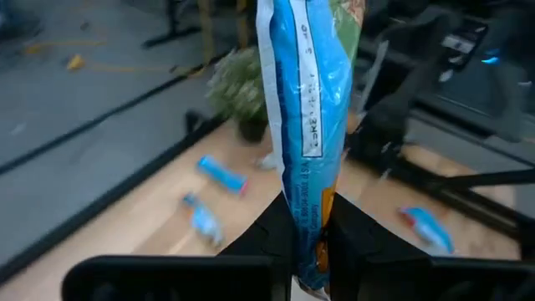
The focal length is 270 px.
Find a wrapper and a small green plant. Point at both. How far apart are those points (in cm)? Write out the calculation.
Wrapper: at (309, 29), depth ≈ 6.7 cm
Small green plant: at (235, 94), depth ≈ 54.4 cm
Difference across the image ≈ 11.8 cm
Depth difference = 54.4 − 6.7 = 47.7 cm
Distance = √(difference across the image² + depth difference²) = √(11.8² + 47.7²) = 49.1 cm
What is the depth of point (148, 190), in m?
0.542
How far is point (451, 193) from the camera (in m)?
0.631
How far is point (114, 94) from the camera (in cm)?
221.1
